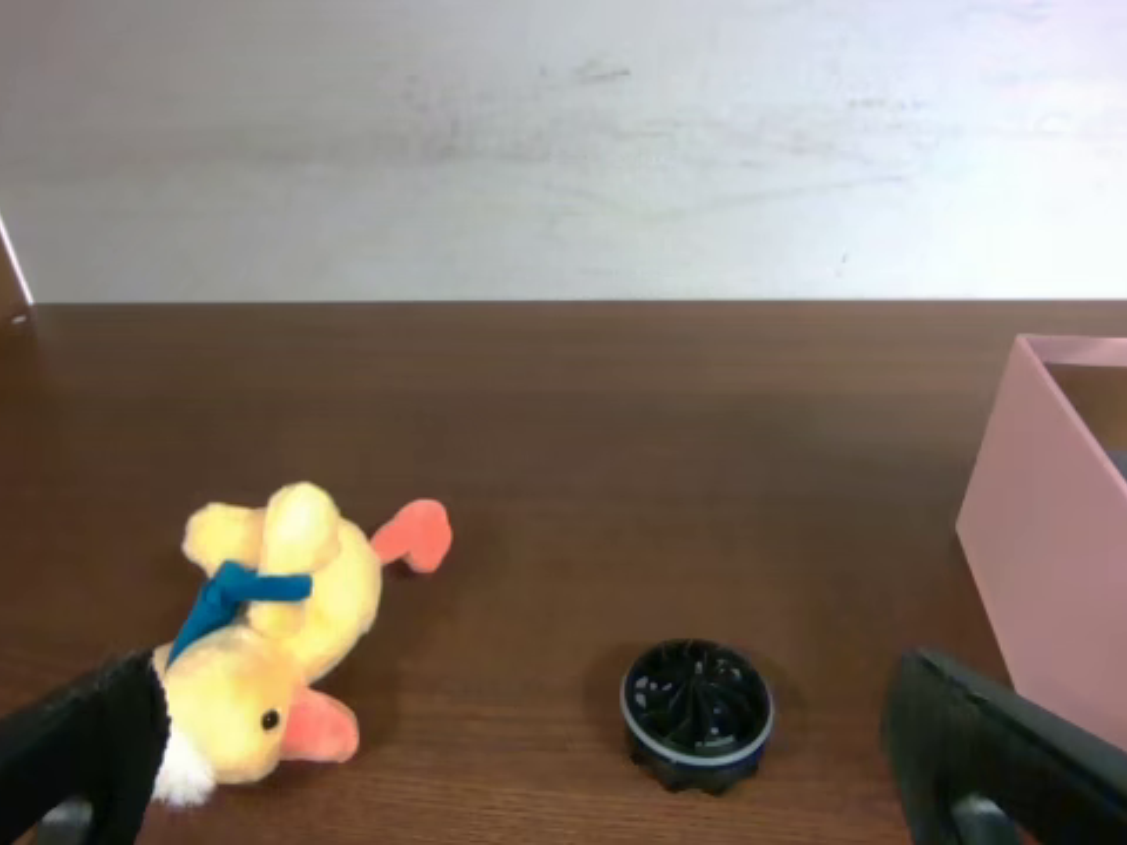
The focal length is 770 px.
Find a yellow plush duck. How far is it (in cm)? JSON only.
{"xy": [287, 559], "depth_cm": 27.6}
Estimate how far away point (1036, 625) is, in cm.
27.7
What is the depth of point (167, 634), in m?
0.336
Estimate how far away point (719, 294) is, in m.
0.612
